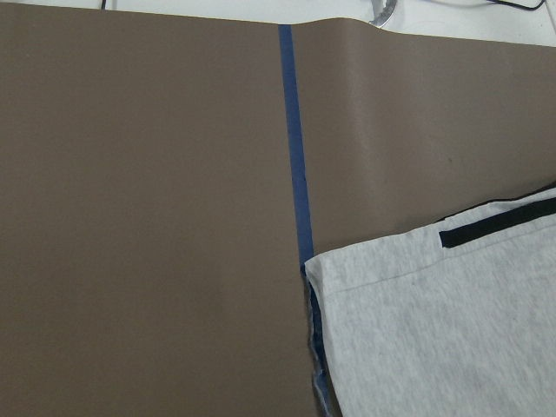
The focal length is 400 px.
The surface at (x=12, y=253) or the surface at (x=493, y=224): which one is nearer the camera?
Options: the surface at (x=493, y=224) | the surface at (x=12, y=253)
the surface at (x=12, y=253)
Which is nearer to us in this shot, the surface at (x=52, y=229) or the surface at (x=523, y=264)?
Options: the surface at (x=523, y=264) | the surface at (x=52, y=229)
the surface at (x=52, y=229)
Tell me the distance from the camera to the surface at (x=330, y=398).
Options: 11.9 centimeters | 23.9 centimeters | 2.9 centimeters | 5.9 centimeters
23.9 centimeters
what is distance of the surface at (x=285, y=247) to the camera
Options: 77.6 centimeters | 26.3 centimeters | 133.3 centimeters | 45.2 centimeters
26.3 centimeters
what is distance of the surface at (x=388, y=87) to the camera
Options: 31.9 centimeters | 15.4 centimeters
31.9 centimeters
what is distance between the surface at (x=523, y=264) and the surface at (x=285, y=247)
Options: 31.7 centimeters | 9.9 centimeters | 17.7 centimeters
17.7 centimeters
